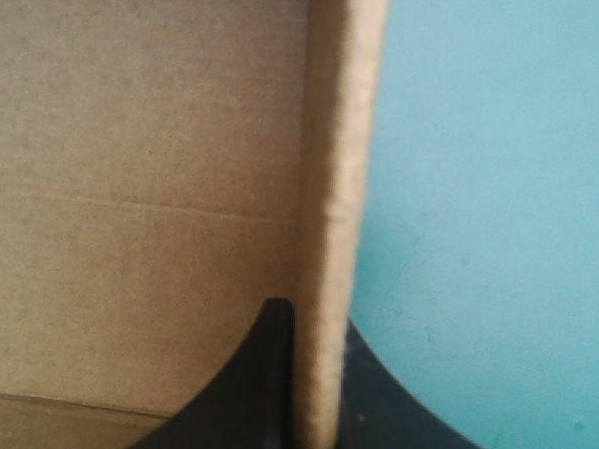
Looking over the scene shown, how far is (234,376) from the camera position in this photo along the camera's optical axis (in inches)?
3.35

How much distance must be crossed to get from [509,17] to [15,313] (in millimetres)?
228

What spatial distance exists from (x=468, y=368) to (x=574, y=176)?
9.7 centimetres

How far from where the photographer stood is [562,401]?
0.228m

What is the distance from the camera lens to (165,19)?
153 millimetres

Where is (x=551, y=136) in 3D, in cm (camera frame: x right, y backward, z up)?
(11.0, -21.7, 3.8)

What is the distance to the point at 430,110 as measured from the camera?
21.8 cm

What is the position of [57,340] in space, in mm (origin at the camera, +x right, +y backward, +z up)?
(-84, -176, -40)

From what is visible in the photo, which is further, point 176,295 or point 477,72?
point 477,72

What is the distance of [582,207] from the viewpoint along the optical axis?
0.220 meters

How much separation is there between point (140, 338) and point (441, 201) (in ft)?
0.448

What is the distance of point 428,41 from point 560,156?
76mm

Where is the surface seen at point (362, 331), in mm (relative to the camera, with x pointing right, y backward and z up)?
(29, -228, -49)

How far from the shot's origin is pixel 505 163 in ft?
0.718

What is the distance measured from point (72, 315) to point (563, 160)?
0.207 m

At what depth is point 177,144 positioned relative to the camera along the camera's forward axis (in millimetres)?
160

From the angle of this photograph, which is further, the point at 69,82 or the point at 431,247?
the point at 431,247

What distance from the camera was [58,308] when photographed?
0.174 metres

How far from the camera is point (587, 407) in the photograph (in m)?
0.228

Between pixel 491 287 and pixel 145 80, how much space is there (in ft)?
0.549

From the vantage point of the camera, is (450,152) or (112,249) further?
(450,152)
